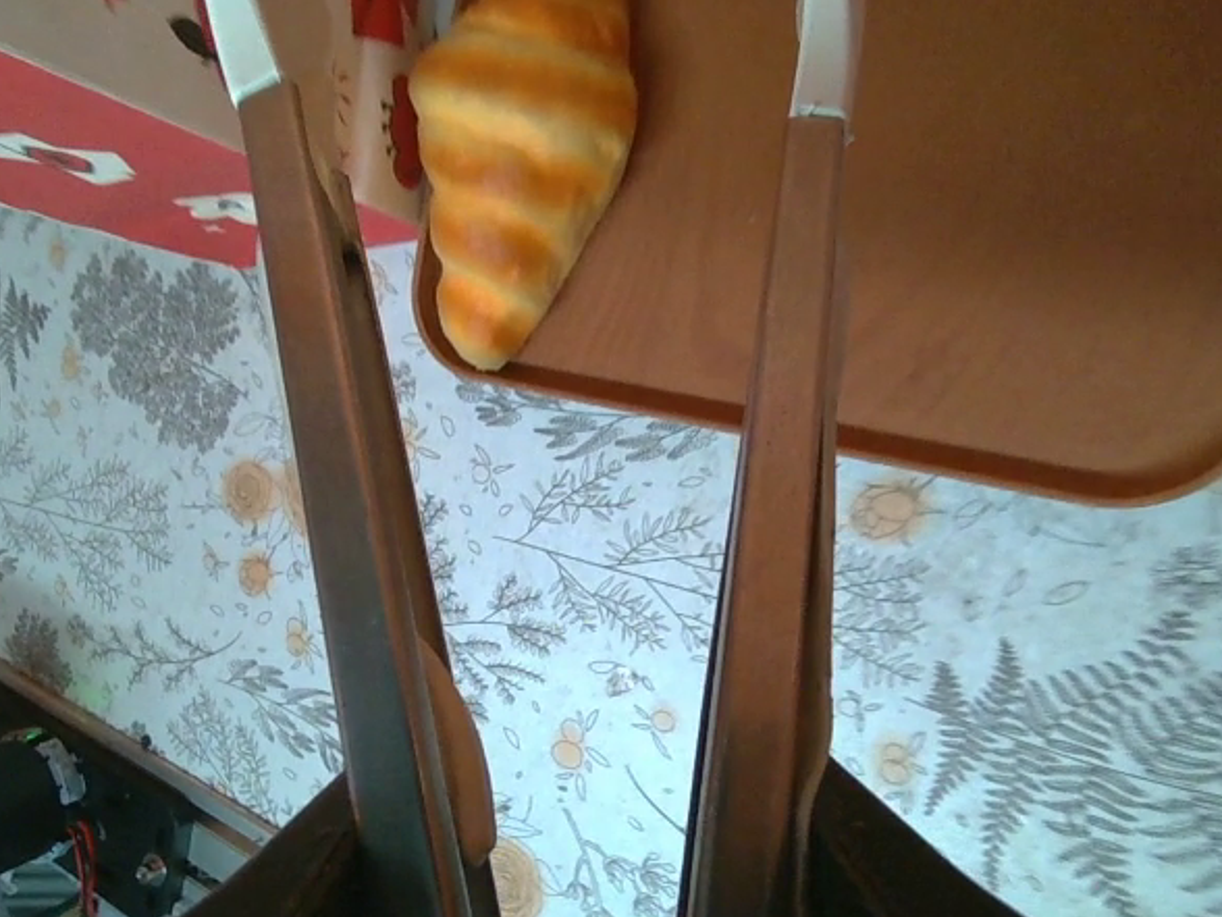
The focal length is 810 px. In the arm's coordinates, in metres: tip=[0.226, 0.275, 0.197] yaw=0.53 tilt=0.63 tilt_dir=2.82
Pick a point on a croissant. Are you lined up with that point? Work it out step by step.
Croissant: at (516, 161)
Where the gripper would land if lowered vertically: (587, 769)
Gap right in the image ≈ -0.086 m
Gap up in the image ≈ 0.138 m
Image right, in the arm's axes = (cos(yaw), sin(yaw)) = (cos(0.53), sin(0.53)) = (0.863, 0.506)
Image up, in the arm's axes = (-sin(yaw), cos(yaw)) = (-0.506, 0.863)
Move = gap right * image right + gap up * image up = -0.086 * (0.863, 0.506) + 0.138 * (-0.506, 0.863) = (-0.144, 0.076) m
Goal = tip + move = (0.226, 0.275) + (-0.144, 0.076) = (0.082, 0.351) m
Length of the move = sqrt((-0.144)^2 + 0.076^2) = 0.163 m
Lined up (within 0.02 m)? 0.163 >= 0.02, so no
